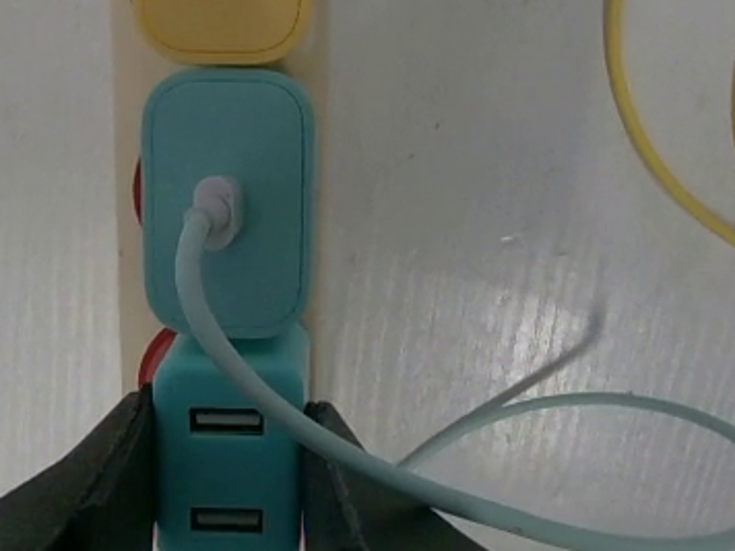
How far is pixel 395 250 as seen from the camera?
0.209 meters

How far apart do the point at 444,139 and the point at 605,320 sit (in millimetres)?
63

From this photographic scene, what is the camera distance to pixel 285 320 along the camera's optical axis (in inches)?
5.23

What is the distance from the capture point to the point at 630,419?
0.221 metres

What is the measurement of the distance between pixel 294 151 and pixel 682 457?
15.2cm

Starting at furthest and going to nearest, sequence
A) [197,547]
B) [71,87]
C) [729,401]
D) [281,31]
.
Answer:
1. [729,401]
2. [71,87]
3. [281,31]
4. [197,547]

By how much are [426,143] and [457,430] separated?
76mm

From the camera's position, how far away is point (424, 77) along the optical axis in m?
0.202

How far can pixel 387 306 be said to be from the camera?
212mm

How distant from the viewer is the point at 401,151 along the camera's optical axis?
0.205m

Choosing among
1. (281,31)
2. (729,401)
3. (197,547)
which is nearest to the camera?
(197,547)

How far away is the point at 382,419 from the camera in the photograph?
8.56 inches

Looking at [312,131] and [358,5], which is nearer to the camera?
[312,131]

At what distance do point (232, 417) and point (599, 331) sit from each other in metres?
0.120

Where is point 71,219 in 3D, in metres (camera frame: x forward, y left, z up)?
(0.203, 0.077, 0.015)

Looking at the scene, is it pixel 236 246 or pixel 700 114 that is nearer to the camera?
pixel 236 246

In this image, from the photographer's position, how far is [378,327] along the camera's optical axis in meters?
0.213

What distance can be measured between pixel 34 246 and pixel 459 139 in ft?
0.368

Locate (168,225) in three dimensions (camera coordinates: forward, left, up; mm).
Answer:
(128, 32, 8)

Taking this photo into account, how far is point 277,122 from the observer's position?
0.413 ft

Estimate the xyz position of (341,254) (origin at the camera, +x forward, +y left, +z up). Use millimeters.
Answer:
(209, 7, 5)

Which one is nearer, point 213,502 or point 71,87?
point 213,502

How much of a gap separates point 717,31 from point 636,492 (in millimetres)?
118
